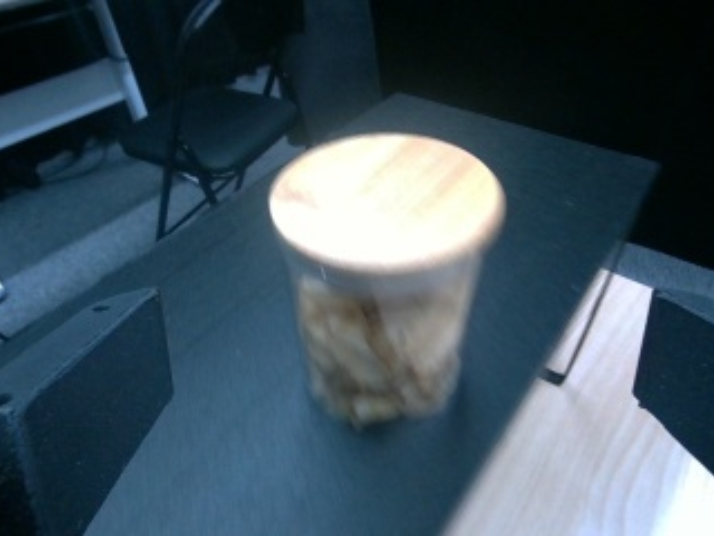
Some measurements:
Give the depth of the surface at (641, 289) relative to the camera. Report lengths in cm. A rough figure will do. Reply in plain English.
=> The distance from the camera to the surface at (641, 289) is 50 cm.
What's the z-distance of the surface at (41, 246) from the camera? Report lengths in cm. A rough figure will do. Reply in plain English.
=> The camera is separated from the surface at (41, 246) by 169 cm.
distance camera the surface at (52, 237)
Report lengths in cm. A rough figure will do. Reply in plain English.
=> The range from the camera to the surface at (52, 237) is 173 cm.
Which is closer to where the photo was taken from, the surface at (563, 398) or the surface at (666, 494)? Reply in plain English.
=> When the surface at (563, 398) and the surface at (666, 494) are compared by distance to the camera, the closer is the surface at (666, 494).
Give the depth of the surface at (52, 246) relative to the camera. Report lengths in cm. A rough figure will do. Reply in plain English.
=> The camera depth at the surface at (52, 246) is 169 cm.
